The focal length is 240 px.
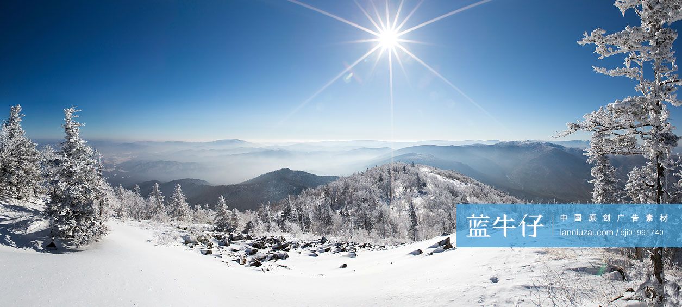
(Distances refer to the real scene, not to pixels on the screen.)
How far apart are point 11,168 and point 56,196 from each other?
7.50 m

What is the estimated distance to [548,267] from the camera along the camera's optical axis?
7539mm

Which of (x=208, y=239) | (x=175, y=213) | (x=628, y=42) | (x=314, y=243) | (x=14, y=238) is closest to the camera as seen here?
(x=628, y=42)

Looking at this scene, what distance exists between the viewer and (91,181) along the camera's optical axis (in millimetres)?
13859

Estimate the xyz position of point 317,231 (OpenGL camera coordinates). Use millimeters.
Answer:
(-7713, -25068, -78438)

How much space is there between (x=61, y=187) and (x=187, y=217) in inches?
1874

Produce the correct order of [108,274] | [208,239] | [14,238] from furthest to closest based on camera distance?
[208,239] > [14,238] > [108,274]

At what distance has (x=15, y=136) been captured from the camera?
17.3 m

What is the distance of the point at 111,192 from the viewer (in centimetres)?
1850

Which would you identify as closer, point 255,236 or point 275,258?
point 275,258

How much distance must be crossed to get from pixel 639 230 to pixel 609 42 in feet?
21.7

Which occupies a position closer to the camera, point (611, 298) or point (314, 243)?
point (611, 298)

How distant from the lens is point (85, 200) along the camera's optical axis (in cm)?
1331

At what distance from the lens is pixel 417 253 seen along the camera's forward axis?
609 inches

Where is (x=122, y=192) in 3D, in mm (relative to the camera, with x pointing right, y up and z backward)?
(-57162, -10238, -63625)

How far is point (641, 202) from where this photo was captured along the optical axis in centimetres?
509

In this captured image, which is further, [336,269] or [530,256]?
[336,269]

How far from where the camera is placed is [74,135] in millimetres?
13570

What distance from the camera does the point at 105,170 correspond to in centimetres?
1492

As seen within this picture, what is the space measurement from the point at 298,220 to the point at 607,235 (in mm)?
64280

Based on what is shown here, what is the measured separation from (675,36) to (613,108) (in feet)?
4.70

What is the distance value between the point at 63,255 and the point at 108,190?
714 centimetres

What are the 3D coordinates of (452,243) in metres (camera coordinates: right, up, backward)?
(7.11, -5.76, -15.52)
